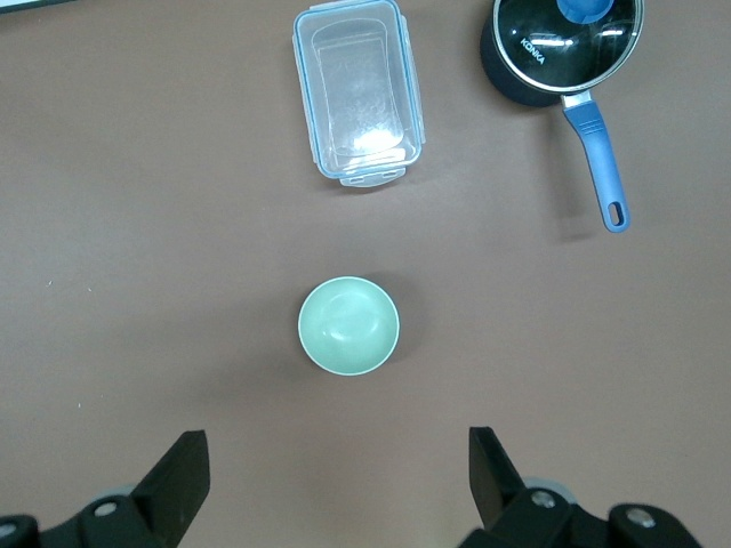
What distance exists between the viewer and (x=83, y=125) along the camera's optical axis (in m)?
0.616

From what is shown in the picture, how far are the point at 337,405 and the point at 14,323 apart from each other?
49.5cm

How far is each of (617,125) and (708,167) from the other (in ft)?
0.455

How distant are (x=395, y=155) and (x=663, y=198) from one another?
1.240 ft

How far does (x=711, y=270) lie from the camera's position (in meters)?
0.614

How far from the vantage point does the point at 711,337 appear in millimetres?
625

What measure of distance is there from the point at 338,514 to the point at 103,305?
0.471 metres

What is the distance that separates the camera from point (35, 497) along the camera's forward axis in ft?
2.233

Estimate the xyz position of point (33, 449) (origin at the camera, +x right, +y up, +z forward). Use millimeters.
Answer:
(-514, -266, 672)

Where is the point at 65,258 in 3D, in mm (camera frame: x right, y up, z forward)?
(-441, 25, 638)

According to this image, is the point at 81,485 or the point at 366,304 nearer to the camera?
the point at 366,304

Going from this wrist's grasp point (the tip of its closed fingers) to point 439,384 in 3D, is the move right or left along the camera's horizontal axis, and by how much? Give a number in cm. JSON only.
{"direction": "right", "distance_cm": 11.4}

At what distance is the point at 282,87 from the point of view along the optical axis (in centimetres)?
60.4

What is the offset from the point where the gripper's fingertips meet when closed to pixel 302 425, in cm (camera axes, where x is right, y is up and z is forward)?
(-8.8, -16.3, 49.3)

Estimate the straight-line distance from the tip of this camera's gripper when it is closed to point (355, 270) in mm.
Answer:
471

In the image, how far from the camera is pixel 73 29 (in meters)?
0.602

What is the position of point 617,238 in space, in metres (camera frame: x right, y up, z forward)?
(0.348, 0.053, 0.613)

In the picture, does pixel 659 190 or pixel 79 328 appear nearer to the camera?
pixel 659 190

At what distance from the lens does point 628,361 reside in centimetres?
63.2

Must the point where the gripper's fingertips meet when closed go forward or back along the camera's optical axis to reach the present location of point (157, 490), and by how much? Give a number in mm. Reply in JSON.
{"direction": "back", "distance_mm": 49}

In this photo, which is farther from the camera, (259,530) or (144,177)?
(259,530)

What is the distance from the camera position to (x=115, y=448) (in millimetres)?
668

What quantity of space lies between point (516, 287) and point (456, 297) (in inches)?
3.40

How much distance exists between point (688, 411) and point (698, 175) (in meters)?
0.338

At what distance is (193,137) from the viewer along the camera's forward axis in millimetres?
614
